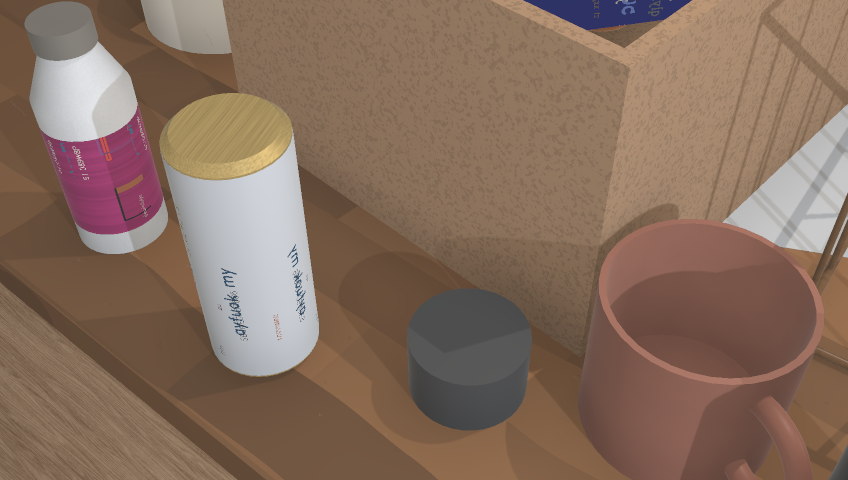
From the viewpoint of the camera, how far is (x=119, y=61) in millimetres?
647

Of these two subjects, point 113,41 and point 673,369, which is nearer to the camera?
point 673,369

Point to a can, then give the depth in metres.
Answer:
(244, 229), 0.386 metres

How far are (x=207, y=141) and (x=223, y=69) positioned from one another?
279 mm

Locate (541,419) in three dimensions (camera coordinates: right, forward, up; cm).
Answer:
(5.4, 44.1, -8.3)

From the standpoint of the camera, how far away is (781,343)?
1.378ft

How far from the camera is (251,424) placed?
0.441 meters

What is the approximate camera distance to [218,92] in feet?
2.037

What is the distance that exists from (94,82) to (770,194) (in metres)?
0.370

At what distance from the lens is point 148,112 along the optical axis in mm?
607

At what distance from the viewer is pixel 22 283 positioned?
51.0 cm

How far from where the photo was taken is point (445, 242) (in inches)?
19.63

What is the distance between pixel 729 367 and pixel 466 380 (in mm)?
134

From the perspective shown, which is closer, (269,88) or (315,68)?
(315,68)

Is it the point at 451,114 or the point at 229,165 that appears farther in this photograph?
the point at 451,114

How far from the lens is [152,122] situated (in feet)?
1.967

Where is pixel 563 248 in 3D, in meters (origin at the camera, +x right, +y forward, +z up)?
(0.063, 0.430, -0.004)

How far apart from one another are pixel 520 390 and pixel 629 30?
0.327m
